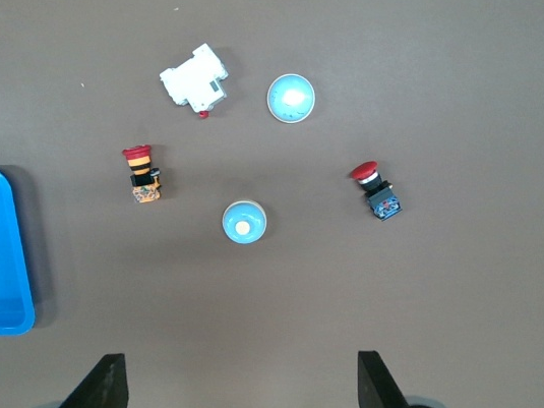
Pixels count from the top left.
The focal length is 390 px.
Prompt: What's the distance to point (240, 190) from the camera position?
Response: about 572 mm

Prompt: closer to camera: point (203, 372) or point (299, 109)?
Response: point (299, 109)

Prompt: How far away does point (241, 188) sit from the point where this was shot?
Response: about 571 mm

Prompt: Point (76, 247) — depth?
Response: about 598 mm

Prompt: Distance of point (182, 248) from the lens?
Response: about 593 mm

